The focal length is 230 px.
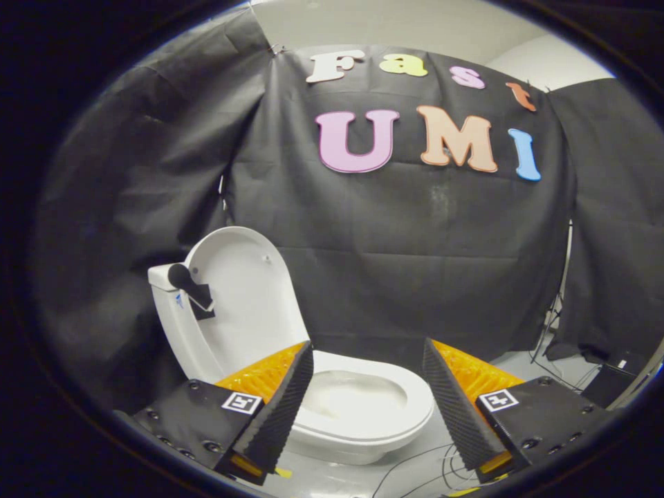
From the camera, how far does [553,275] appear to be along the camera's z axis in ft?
2.22

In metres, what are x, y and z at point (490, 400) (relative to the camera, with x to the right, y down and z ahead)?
(0.056, 0.066, 0.050)

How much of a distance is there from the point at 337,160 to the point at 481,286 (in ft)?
2.52

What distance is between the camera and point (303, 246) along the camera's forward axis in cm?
82.2

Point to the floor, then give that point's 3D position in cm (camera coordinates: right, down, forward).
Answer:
(519,359), at (94.2, 66.8, 73.7)

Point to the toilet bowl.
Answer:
[367, 415]

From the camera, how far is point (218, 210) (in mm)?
773

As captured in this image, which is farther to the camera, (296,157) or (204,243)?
(296,157)

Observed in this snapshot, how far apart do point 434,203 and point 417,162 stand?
0.18 metres

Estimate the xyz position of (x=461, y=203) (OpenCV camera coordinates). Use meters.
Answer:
(0.457, -0.198, 0.703)

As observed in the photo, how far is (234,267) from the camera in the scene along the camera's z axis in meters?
0.49

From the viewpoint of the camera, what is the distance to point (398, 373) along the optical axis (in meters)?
0.43

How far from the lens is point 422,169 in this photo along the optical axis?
0.71 m

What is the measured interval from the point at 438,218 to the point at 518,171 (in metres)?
0.47

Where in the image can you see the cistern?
(167, 279)

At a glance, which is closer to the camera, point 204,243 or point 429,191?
point 204,243

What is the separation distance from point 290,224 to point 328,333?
0.50 meters

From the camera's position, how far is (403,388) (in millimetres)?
376

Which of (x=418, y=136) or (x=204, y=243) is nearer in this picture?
(x=204, y=243)

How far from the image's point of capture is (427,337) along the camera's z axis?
0.77 meters
